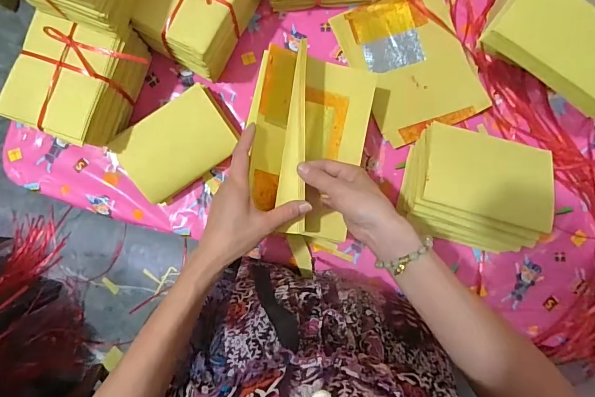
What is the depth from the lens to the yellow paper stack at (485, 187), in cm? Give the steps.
Edge pixels: (403, 171), (554, 213)
Real size parallel to the image plane ~ 22.0 cm
Size in pixels = sqrt((554 - 403)**2 + (213 - 171)**2) = 157 px
Focal length ~ 380 px
Distance from the camera = focal length * real size / size in pixels = 380 * 22.0 / 157 = 53.2 cm
